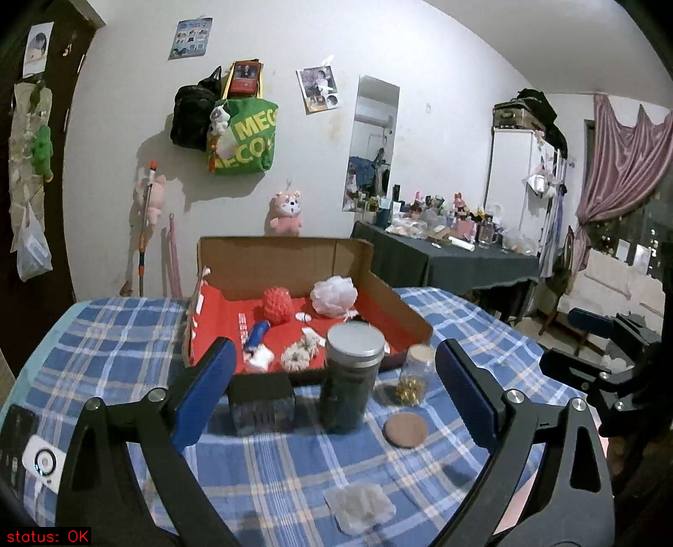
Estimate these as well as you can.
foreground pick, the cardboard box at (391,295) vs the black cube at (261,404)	The black cube.
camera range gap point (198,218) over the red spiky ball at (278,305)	0.780 m.
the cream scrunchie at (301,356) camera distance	0.344 m.
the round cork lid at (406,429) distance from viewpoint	0.258 m.
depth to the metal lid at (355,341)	0.237 m.
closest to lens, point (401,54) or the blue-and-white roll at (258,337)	The blue-and-white roll at (258,337).
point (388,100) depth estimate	1.352 m.
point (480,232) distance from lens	1.434 m.
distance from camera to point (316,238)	0.534 m.
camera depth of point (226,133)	0.980 m.
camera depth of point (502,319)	1.649 m.
